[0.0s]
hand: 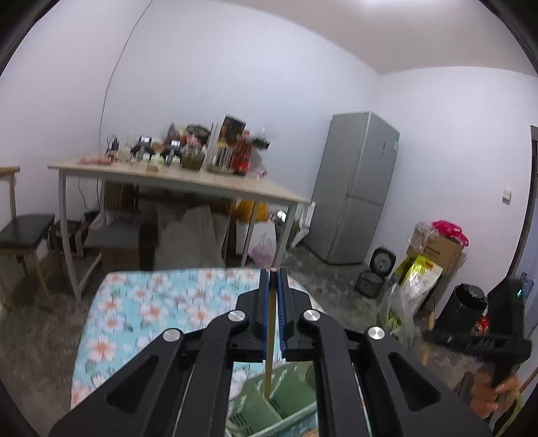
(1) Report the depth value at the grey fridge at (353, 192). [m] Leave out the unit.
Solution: 1.81
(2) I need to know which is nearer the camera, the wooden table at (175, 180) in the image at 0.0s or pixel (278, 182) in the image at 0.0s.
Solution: wooden table at (175, 180) in the image at 0.0s
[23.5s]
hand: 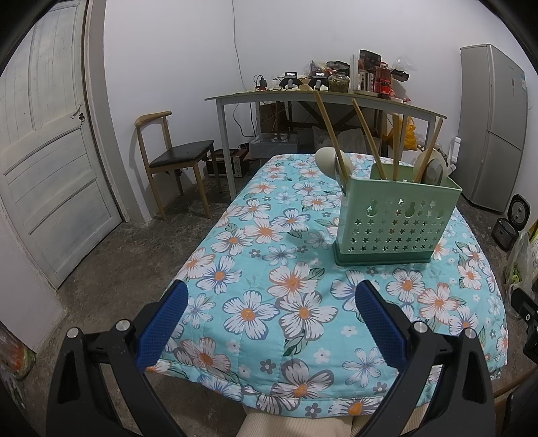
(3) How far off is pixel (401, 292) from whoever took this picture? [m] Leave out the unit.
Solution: 0.23
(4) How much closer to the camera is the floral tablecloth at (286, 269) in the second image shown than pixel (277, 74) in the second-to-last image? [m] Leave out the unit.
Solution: 1.46
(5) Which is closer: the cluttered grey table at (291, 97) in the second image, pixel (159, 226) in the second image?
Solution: cluttered grey table at (291, 97) in the second image
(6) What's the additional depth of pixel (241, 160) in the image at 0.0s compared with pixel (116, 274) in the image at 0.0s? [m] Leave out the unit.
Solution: 0.77
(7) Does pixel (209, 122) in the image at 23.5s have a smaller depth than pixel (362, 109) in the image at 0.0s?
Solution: Yes.
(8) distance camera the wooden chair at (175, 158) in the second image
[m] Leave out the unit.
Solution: 1.03
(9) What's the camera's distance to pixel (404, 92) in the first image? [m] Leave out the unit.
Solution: 1.78
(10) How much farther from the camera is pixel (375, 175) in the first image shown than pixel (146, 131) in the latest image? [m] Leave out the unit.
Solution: 0.77
